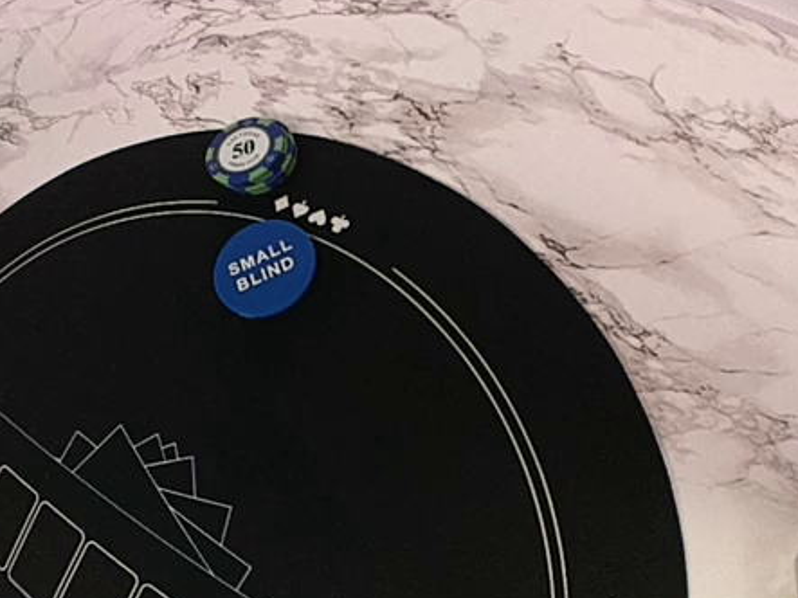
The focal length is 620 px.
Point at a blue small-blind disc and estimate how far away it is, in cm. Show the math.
Position in the image: (265, 271)
Endpoints: (226, 308), (303, 231)
Apparent span = sqrt((303 - 226)**2 + (308 - 231)**2) = 109 px
Physical span ~ 4.9 cm
Distance from the camera = focal length * physical span / apparent span = 620 * 4.9 / 109 = 27.9 cm
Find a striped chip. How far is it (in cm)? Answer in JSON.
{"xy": [253, 157], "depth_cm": 28.1}
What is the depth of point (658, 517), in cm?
20.9
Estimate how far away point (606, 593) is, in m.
0.20
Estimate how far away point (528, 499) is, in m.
0.22
